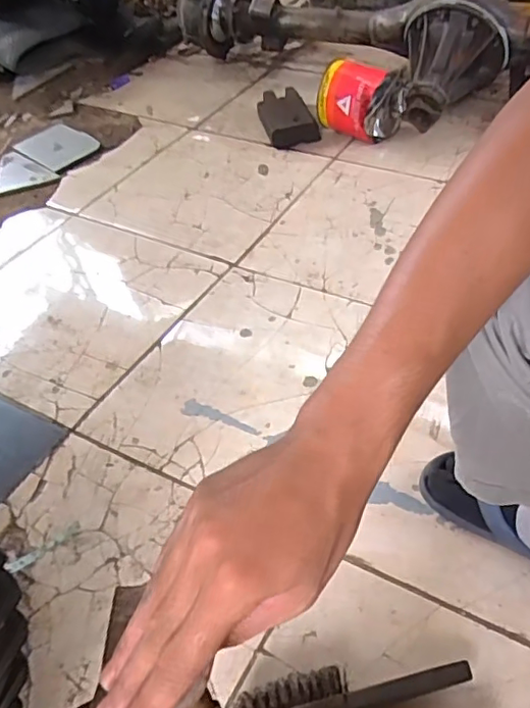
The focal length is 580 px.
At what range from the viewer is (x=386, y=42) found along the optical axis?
1428 mm

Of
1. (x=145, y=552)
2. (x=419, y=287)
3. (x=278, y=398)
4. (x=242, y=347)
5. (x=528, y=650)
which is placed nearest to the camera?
(x=419, y=287)

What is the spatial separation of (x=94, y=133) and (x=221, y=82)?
1.348 feet

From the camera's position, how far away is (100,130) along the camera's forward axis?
4.971ft

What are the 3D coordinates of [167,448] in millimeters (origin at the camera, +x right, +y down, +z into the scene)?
(-128, 130, 841)

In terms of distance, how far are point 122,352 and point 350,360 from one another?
73.5cm

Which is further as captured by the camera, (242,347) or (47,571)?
(242,347)

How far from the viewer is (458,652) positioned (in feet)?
1.918

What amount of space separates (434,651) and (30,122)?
1.555m

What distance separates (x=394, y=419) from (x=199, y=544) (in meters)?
0.110

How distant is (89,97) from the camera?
1.665 m

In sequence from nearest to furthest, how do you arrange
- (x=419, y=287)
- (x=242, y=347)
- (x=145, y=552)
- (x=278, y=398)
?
(x=419, y=287) → (x=145, y=552) → (x=278, y=398) → (x=242, y=347)

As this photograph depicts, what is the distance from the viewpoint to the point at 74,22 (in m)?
1.683

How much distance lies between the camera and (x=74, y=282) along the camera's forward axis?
1.113 m

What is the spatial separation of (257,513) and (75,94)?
67.19 inches

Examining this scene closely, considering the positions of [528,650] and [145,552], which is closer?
[528,650]

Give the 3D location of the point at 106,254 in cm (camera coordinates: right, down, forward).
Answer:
(-29.1, -19.2, 115.6)

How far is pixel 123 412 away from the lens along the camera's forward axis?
2.943 feet

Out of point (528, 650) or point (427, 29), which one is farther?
point (427, 29)

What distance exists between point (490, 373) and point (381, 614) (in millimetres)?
349

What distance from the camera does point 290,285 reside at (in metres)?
1.041

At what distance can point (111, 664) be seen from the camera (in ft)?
1.002

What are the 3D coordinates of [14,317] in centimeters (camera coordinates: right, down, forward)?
(-42.0, -6.5, 107.5)
